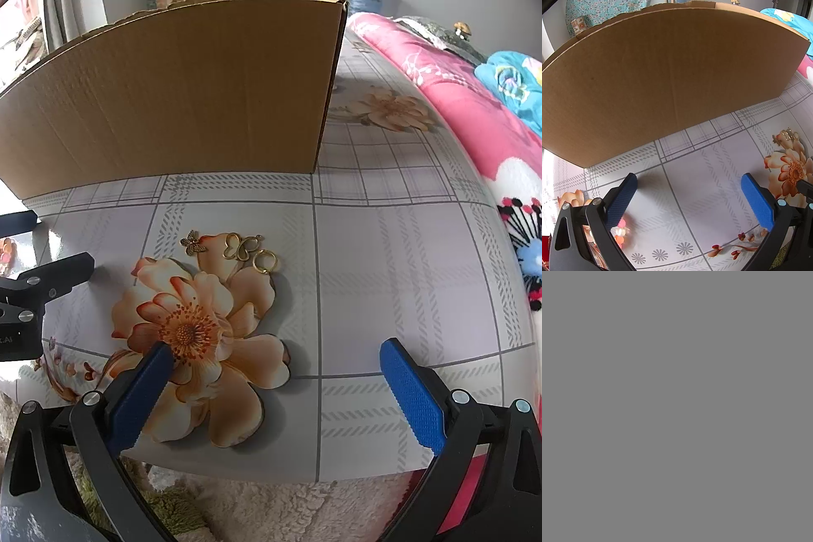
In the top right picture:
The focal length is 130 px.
distance the spot at <719, 102> to the cardboard box seen at <656, 83> = 7 cm
the cardboard box seen at <656, 83> range from camera = 7 cm
3D distance between the spot at <645, 154> and the spot at <594, 159> = 6 cm
the spot at <719, 102> distance to camera = 11 cm
the spot at <685, 174> to the spot at <740, 63> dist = 10 cm
camera depth of the spot at <594, 159> = 11 cm
range the spot at <589, 67> to the spot at <739, 104> = 14 cm
